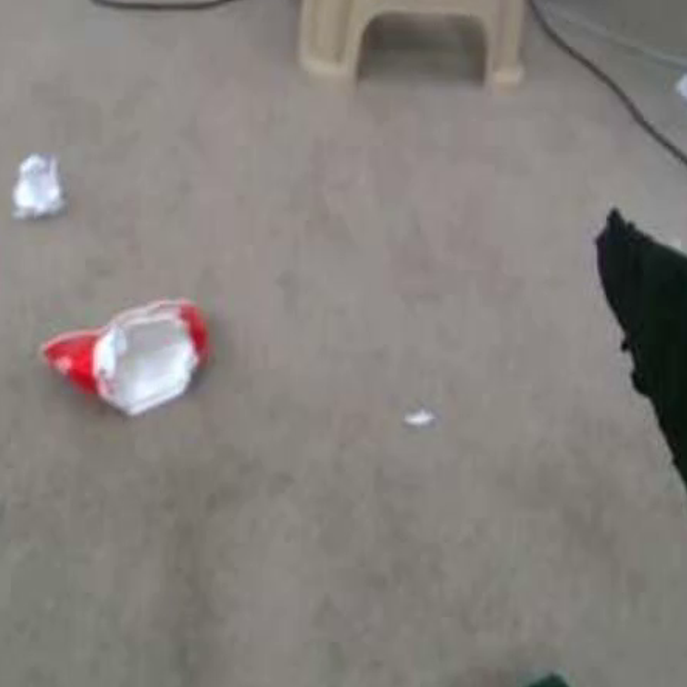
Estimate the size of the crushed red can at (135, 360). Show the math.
Real span ≈ 13.3 cm
Edge pixels: (74, 384), (206, 334)
Apparent span = sqrt((206 - 74)^2 + (384 - 334)^2) = 141 px
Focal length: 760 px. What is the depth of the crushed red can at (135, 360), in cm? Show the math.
Depth = focal length * real span / apparent span = 760 * 13.3 / 141 = 71.7 cm
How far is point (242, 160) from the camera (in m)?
1.057
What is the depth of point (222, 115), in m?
1.134
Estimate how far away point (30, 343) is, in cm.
79.3
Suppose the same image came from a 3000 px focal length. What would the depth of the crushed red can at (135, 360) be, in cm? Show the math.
Depth = focal length * real span / apparent span = 3000 * 13.3 / 141 = 283.0 cm
